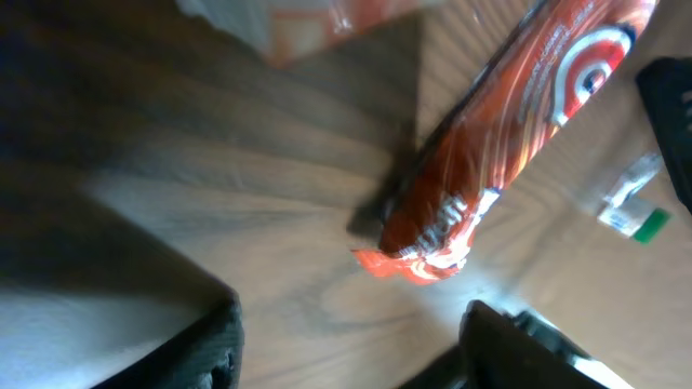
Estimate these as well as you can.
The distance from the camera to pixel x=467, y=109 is 10.9 cm.
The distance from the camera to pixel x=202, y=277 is 8.2 cm.
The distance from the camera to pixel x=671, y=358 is 67.8 cm.
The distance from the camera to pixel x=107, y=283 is 6.6 cm.
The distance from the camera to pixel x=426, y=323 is 25.6 cm.
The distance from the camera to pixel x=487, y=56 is 10.6 cm.
